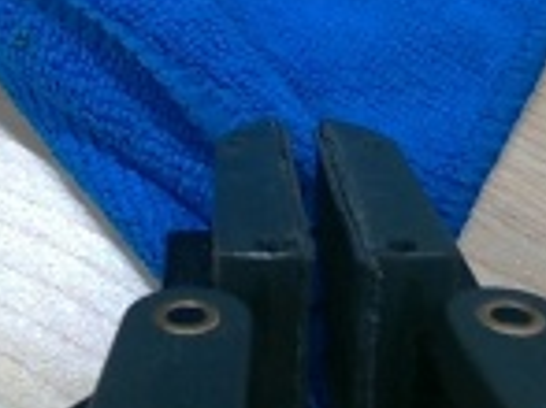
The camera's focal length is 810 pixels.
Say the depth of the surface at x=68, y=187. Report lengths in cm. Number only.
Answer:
11.9
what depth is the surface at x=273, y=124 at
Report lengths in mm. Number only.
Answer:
100
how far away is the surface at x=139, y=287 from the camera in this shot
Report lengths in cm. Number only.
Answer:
11.6
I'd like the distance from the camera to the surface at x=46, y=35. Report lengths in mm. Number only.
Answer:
114
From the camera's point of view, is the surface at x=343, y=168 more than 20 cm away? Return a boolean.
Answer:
false
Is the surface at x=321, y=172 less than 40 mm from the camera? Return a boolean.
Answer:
false
